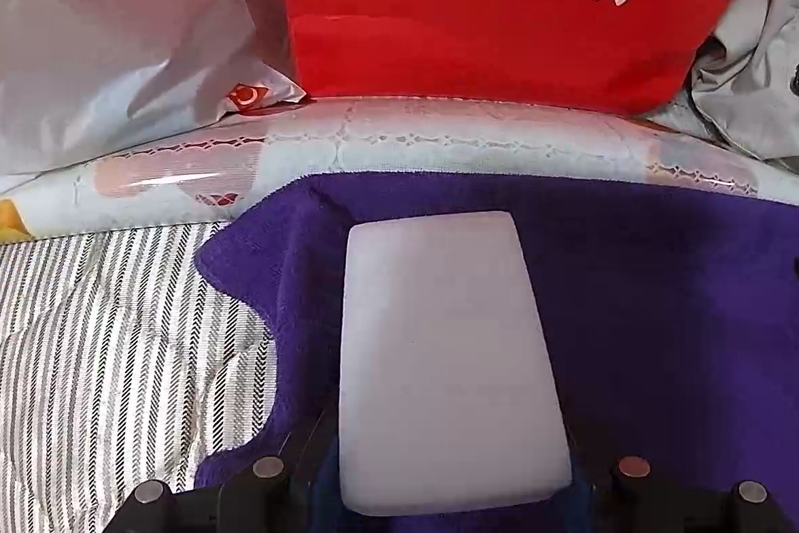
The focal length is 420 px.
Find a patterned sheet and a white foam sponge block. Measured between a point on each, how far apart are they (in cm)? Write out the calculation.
Patterned sheet: at (143, 392), depth ~ 13.1 cm
White foam sponge block: at (449, 414), depth ~ 8.8 cm
Offset across the image ~ 12.4 cm
Depth offset = 13.1 - 8.8 = 4.3 cm
Straight-line distance = sqrt(offset across the image**2 + depth offset**2) = sqrt(12.4**2 + 4.3**2) = 13.1 cm
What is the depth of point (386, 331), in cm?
10.2
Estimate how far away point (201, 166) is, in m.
0.139
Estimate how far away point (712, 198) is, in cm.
16.8
